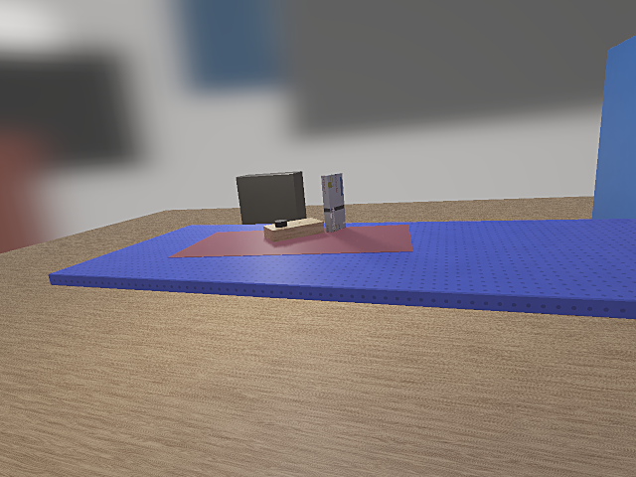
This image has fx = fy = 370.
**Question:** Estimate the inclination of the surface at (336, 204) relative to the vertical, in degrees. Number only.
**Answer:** 0

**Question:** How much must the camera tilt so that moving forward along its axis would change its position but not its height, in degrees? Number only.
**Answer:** 14

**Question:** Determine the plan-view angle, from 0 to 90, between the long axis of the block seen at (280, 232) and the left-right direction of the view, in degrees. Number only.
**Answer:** 25

